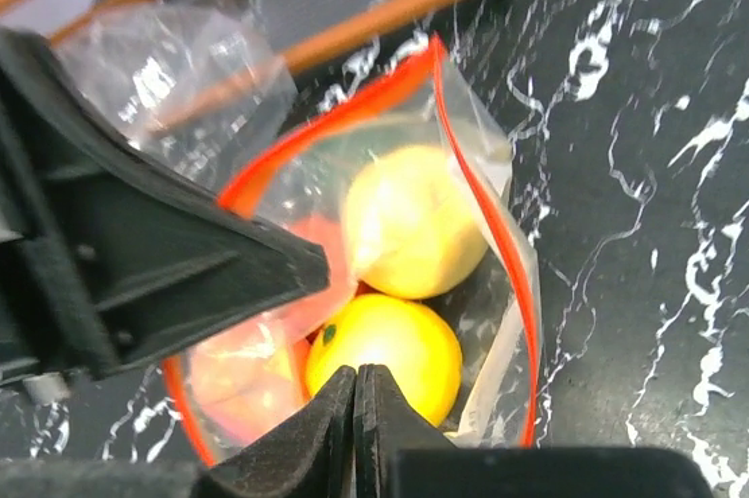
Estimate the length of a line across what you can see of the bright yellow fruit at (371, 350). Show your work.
Physical size ≈ 7.3 cm
Edge pixels: (317, 337), (460, 372)
Size in the image = sqrt((460 - 317)^2 + (372 - 337)^2) = 147 px
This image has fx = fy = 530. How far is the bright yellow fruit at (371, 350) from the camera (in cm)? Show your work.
Depth = focal length * physical size / size in the image = 530 * 7.3 / 147 = 26.3 cm
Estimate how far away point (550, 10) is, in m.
0.35
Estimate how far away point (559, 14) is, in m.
0.35
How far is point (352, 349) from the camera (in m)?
0.25
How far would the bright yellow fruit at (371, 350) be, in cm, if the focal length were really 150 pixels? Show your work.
Depth = focal length * physical size / size in the image = 150 * 7.3 / 147 = 7.4 cm
